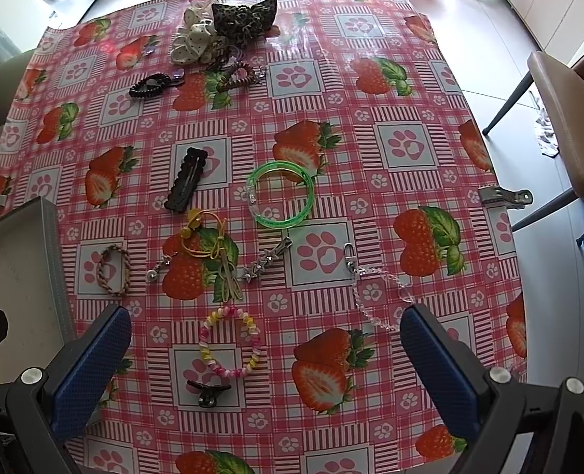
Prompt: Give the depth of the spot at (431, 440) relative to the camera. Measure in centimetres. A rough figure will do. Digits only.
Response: 28

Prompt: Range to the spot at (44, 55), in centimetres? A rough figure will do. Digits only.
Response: 43

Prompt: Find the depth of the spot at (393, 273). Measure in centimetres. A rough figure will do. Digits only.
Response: 33

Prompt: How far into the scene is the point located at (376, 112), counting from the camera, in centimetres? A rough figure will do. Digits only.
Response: 39

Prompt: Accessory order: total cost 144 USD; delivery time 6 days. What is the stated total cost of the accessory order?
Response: 144 USD

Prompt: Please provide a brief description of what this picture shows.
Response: The picture shows a table covered with a red and white patterned cloth, on which bracelets, hair clips and other small accessories are spread out, with dark gripper parts visible at the lower left and right edges.

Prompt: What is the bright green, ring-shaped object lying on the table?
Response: It appears to be a bangle or bracelet.

